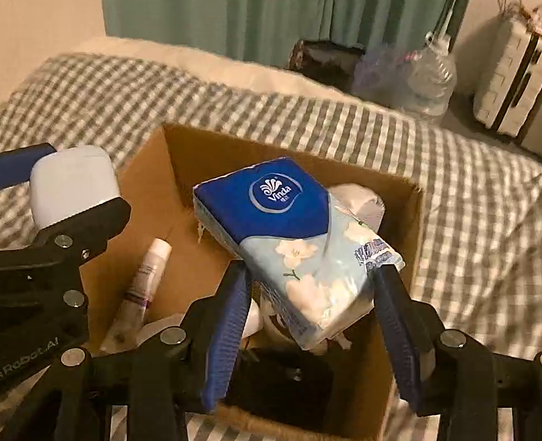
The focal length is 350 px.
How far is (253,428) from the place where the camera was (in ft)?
0.495

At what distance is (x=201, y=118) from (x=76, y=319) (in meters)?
0.363

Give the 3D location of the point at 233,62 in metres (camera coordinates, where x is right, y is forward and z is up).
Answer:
(-0.082, 0.655, 0.319)

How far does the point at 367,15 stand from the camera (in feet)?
6.092

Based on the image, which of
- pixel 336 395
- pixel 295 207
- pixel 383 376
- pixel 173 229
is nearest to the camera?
pixel 295 207

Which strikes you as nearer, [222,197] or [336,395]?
[222,197]

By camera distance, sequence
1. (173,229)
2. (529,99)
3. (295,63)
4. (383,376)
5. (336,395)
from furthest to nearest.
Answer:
1. (295,63)
2. (529,99)
3. (173,229)
4. (336,395)
5. (383,376)

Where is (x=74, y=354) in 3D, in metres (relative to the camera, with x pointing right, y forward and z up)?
(-0.050, 0.073, -0.035)

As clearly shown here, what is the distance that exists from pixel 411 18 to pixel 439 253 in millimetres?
2018

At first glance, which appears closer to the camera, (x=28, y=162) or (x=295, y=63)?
(x=28, y=162)

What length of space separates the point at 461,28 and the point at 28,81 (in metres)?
2.119

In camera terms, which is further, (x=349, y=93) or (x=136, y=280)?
(x=349, y=93)

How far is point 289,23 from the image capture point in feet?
5.457

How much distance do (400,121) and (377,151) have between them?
3.13 inches

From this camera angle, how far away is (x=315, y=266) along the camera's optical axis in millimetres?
113

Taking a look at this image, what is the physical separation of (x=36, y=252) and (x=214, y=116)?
35.2 centimetres

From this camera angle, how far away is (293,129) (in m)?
0.403

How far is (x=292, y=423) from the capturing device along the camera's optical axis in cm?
20.7

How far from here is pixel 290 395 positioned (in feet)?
0.699

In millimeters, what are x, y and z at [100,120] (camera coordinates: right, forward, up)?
(-225, 397, 122)

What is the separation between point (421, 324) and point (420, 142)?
37.0 centimetres

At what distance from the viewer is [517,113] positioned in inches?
54.34

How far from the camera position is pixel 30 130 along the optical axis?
0.367 meters
